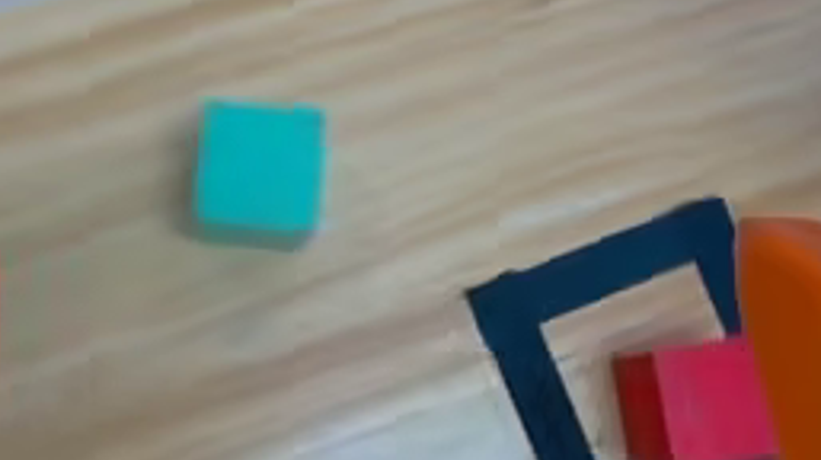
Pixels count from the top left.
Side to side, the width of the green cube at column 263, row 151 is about 0.04 m.
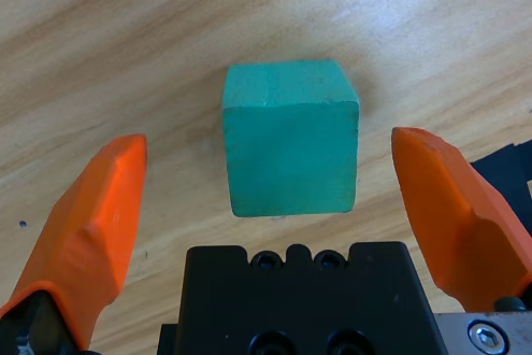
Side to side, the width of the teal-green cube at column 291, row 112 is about 0.04 m.
